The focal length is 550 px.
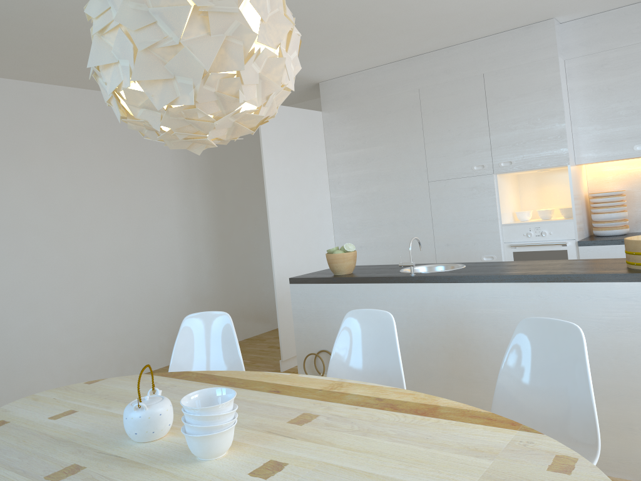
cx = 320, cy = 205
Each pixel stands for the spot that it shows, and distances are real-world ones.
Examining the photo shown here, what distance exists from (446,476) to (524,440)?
0.90 ft

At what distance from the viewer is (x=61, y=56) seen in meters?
4.09

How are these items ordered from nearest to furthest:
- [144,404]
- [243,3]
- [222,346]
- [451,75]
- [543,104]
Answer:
[243,3] → [144,404] → [222,346] → [543,104] → [451,75]

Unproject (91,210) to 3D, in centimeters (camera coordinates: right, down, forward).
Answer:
(-208, 5, 501)

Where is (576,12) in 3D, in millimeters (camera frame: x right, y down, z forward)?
(1966, -1482, 4248)

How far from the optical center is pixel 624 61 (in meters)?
4.23

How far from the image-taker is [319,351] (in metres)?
3.58

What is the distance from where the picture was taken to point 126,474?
4.74 ft

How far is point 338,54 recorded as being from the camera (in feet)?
15.6

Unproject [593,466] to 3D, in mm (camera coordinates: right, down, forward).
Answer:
(615, 588, 1249)

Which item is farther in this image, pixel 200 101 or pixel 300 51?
pixel 300 51

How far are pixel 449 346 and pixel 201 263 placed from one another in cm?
356

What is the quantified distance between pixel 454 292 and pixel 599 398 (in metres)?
0.84

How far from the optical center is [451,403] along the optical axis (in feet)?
5.67

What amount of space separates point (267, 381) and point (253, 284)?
449 centimetres

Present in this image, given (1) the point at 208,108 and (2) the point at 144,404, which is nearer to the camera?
(1) the point at 208,108

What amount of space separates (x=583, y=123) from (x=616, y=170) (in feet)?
1.87

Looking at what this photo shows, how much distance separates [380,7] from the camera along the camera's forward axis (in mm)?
3748

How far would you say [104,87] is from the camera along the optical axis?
1.62m

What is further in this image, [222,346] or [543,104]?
[543,104]

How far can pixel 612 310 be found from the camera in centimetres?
255

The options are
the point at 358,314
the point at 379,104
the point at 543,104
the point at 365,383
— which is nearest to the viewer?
the point at 365,383

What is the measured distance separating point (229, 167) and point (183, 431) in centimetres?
511
